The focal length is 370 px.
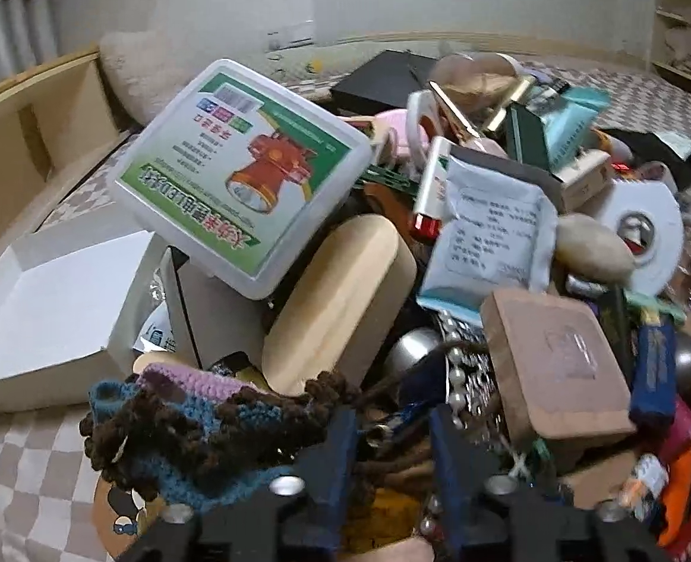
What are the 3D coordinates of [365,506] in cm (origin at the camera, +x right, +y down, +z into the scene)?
(0.5, 7.7, 10.9)

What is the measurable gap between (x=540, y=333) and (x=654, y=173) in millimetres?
311

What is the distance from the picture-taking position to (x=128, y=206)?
136mm

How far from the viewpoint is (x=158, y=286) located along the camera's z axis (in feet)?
0.907

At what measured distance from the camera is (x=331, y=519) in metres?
0.064

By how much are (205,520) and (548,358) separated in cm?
12.6

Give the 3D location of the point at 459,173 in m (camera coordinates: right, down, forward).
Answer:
(0.060, -0.059, 0.186)

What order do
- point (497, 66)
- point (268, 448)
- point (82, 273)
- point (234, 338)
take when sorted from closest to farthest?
1. point (268, 448)
2. point (234, 338)
3. point (497, 66)
4. point (82, 273)

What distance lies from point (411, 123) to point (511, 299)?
0.132m

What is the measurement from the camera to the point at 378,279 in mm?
148

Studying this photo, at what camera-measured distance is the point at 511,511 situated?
5.8cm

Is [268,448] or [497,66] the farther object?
[497,66]

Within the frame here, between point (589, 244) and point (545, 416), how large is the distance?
11.8 centimetres

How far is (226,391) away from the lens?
115mm

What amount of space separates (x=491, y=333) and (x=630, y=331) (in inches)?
3.09

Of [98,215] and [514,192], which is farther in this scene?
[98,215]

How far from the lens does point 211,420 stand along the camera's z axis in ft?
0.331

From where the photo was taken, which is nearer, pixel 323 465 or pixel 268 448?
pixel 323 465

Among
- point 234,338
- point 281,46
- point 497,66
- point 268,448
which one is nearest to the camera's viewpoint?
point 268,448

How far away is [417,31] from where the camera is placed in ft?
3.213

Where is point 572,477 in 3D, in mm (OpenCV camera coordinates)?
(84, 73, 103)

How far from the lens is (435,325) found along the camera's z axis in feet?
0.534

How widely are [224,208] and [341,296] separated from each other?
60mm
